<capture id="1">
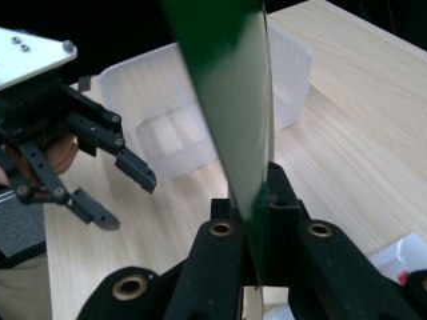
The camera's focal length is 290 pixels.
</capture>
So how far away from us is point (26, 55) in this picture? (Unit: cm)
around 18.2 cm

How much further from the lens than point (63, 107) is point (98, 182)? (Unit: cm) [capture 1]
around 14.1 cm

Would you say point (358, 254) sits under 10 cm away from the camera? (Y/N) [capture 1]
Y

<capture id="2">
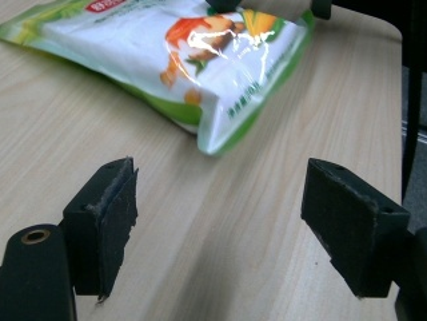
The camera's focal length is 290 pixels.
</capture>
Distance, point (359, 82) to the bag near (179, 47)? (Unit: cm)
around 15.5 cm

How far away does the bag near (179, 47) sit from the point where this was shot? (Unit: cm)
around 17.0 cm

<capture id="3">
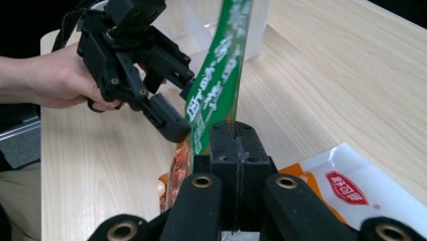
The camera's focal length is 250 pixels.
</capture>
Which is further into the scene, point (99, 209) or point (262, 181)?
point (99, 209)

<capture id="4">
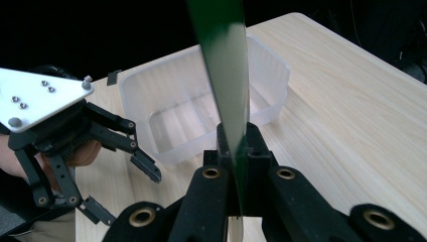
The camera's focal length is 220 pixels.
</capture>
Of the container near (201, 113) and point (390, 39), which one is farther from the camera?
point (390, 39)

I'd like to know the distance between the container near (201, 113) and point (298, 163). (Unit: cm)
around 18.3 cm

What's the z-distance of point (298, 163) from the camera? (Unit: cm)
around 31.6 cm

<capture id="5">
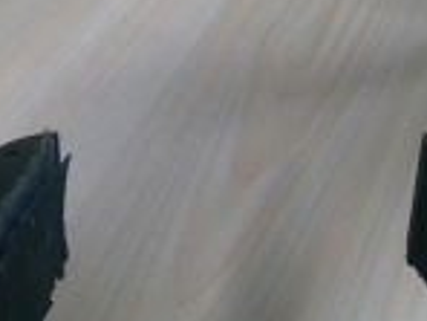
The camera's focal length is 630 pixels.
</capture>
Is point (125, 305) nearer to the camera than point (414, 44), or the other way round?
point (125, 305)

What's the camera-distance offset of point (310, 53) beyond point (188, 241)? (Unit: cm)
around 4.9 cm

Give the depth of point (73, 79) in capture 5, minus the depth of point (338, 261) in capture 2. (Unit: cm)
12.1 cm

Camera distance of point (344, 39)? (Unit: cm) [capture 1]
around 50.2 cm

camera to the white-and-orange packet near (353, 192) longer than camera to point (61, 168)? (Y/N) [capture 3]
N

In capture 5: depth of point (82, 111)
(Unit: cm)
around 19.8 cm

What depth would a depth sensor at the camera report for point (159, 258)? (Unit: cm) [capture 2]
around 13.6 cm

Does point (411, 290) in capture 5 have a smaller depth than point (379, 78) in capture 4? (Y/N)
Y

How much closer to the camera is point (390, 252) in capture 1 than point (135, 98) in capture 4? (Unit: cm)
9.8 cm

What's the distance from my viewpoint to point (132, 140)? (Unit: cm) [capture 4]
around 23.0 cm

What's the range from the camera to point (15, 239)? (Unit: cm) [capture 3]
around 33.7 cm

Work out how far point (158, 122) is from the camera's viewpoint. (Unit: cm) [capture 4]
around 39.8 cm

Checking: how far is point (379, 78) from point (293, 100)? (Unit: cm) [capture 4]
around 16.9 cm

